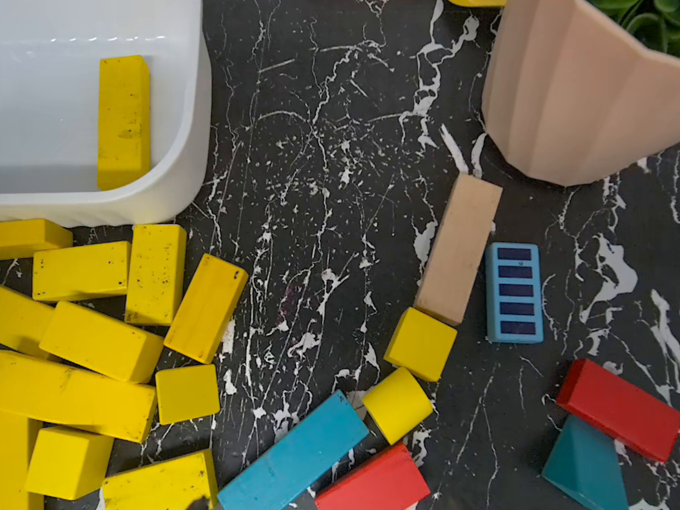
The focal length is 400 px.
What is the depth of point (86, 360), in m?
0.234
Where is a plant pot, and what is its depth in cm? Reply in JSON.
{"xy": [589, 101], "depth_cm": 19.0}
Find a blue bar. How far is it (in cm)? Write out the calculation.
Location: (325, 436)
Opposite edges: (274, 445), (309, 485)
Apparent size = √((309 - 274)² + (485 - 445)²) = 53 px
Physical size ≈ 2.9 cm
Depth = focal length · physical size / apparent size = 400 · 2.9 / 53 = 21.9 cm
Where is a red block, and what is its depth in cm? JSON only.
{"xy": [377, 491], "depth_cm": 22.8}
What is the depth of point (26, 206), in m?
0.218
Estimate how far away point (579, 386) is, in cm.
23.7
